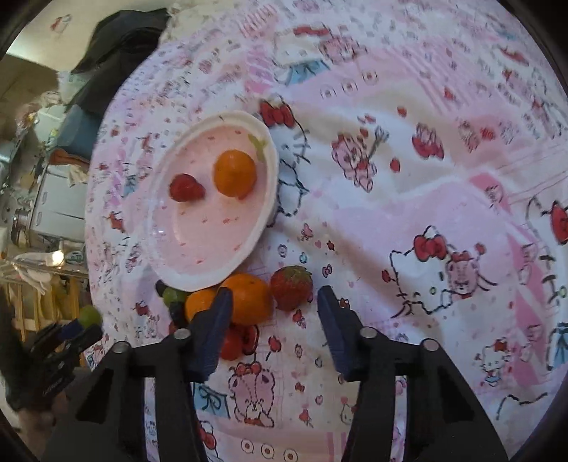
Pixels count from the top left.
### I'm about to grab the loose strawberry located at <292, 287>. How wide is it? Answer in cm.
The physical width of the loose strawberry located at <292, 287> comes out to 3.1 cm.

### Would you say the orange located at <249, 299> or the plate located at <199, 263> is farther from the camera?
Between the orange located at <249, 299> and the plate located at <199, 263>, the object deeper in the scene is the plate.

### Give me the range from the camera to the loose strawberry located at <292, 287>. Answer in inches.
The estimated depth of the loose strawberry located at <292, 287> from the camera is 5.8 in.

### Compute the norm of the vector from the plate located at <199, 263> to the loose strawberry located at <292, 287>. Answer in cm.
The plate located at <199, 263> and the loose strawberry located at <292, 287> are 11.8 cm apart.

